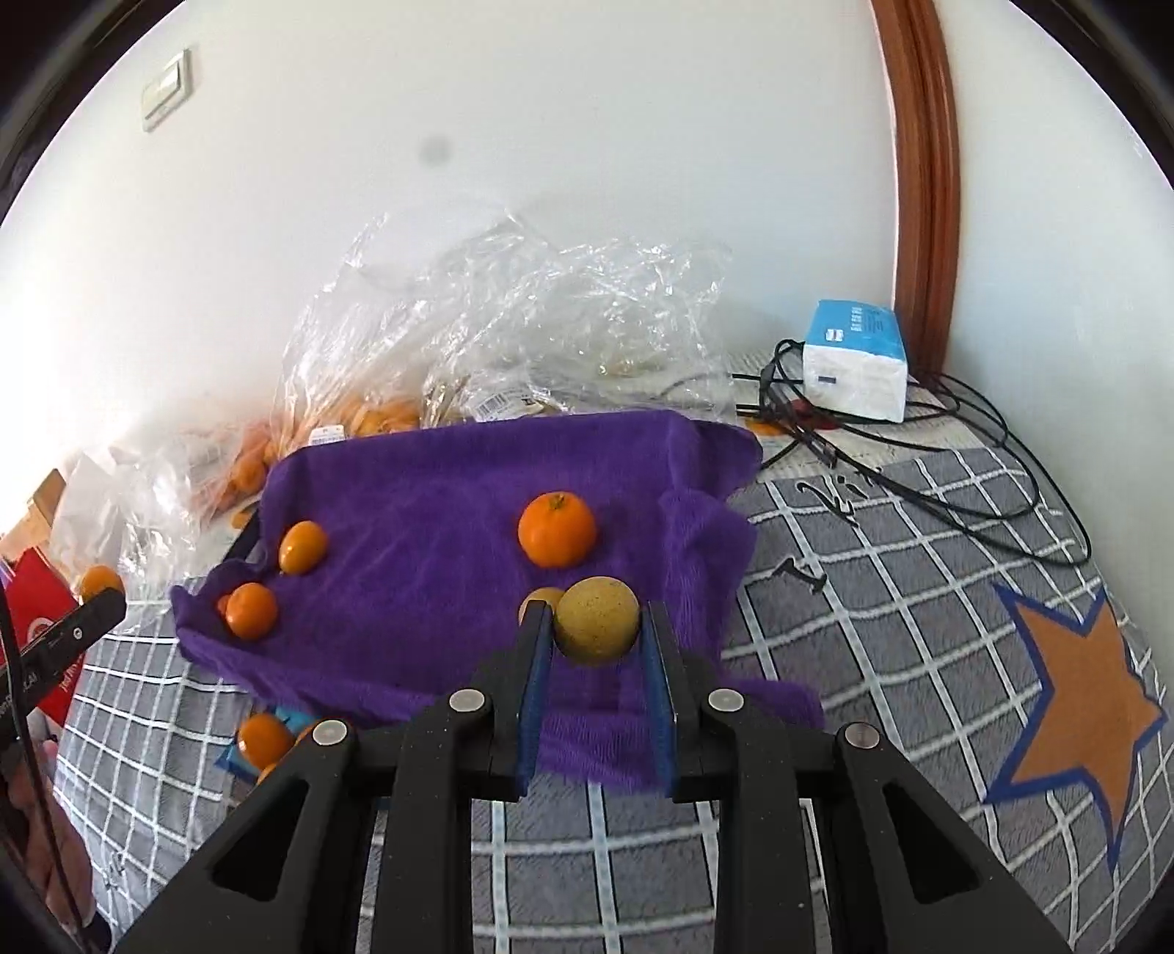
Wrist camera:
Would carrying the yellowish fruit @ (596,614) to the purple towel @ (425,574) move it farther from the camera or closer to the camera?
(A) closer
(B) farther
B
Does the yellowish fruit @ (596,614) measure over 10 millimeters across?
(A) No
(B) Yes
B
